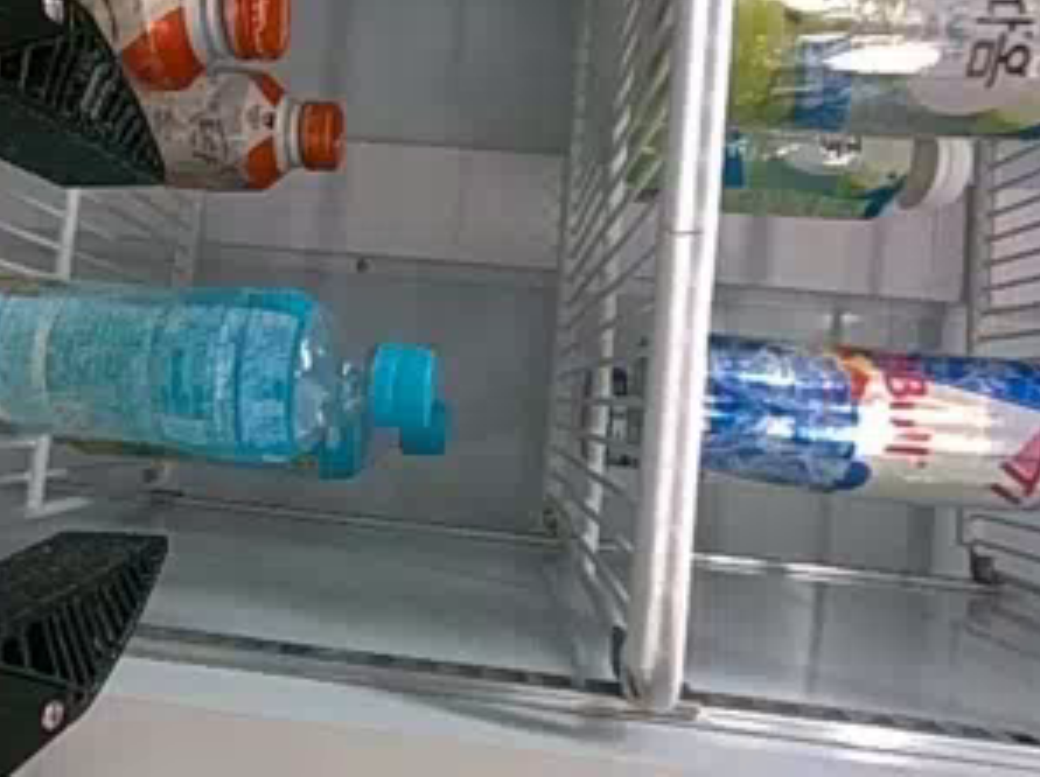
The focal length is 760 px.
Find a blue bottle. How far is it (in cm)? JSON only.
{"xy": [148, 369], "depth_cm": 25.6}
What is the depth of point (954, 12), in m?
0.259
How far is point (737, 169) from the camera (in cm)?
38.5
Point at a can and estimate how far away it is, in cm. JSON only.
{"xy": [901, 421], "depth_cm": 24.0}
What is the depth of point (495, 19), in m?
0.574
